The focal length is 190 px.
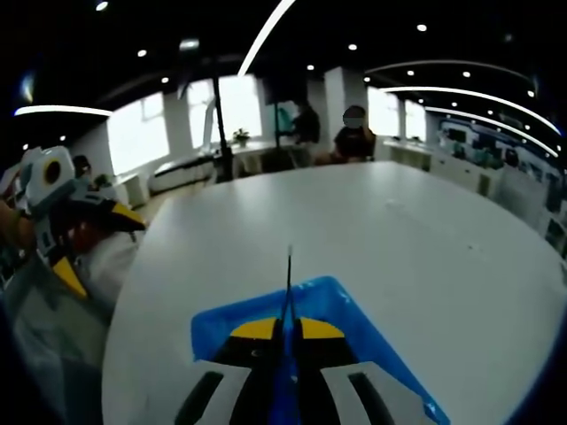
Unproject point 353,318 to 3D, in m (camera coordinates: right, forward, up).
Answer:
(0.051, 0.123, -0.069)

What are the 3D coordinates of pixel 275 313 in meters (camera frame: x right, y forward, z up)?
(-0.009, 0.146, -0.073)

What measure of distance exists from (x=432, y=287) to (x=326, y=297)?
0.161 meters

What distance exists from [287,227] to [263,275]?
12.8 cm

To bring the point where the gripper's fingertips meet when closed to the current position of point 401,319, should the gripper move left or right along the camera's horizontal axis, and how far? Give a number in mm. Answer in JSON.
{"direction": "right", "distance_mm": 120}

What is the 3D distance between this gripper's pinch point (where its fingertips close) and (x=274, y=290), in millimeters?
94

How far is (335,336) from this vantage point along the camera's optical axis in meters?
0.078

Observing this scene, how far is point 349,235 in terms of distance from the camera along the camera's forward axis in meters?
0.312

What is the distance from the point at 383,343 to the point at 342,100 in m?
3.969

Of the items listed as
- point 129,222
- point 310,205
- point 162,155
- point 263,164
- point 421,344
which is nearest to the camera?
point 421,344

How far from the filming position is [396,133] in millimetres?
4275

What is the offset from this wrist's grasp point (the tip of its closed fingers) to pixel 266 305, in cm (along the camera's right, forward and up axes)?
(-2.0, 1.8, -0.2)

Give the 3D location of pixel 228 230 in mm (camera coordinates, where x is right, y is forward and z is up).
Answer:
(-113, 354, -8)

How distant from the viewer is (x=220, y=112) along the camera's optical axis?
2.340 ft

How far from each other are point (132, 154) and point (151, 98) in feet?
4.255

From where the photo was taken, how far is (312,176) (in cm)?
66.1

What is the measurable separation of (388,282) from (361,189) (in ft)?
1.224

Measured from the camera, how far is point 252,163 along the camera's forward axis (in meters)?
2.694

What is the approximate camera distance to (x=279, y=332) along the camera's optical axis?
0.083 m

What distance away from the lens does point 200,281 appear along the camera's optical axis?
0.235 m

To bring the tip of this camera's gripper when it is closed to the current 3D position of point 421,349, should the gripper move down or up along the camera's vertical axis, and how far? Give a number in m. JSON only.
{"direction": "down", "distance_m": 0.059}

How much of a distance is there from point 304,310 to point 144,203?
409.1 centimetres

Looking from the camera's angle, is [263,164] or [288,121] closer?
[288,121]

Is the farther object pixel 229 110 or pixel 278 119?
pixel 229 110

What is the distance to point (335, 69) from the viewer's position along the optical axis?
2675mm

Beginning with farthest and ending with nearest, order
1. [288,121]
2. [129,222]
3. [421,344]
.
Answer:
1. [288,121]
2. [129,222]
3. [421,344]
